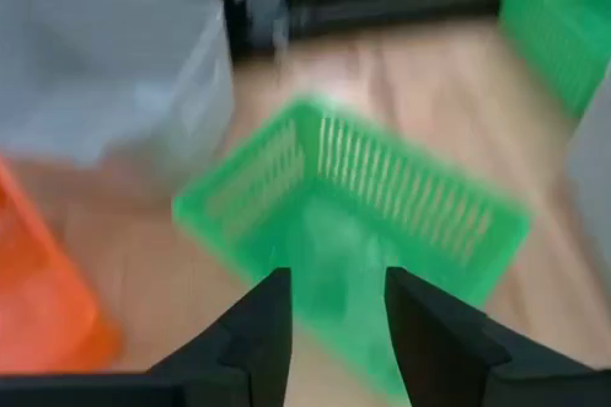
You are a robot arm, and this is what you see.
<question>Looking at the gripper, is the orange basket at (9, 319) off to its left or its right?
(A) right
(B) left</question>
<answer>(B)</answer>
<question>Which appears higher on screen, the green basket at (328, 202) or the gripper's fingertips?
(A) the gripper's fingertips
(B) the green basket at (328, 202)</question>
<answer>(B)</answer>
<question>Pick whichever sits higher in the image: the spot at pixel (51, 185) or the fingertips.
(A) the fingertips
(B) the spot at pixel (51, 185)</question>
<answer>(B)</answer>
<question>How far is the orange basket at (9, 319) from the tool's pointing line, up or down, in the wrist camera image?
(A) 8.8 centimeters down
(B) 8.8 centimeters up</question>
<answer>(A)</answer>
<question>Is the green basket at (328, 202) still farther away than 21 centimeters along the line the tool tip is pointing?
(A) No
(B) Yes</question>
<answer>(A)</answer>
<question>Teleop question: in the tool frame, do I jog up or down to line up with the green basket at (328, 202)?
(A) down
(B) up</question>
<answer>(A)</answer>
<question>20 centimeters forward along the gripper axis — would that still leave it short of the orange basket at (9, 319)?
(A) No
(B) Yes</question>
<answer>(A)</answer>
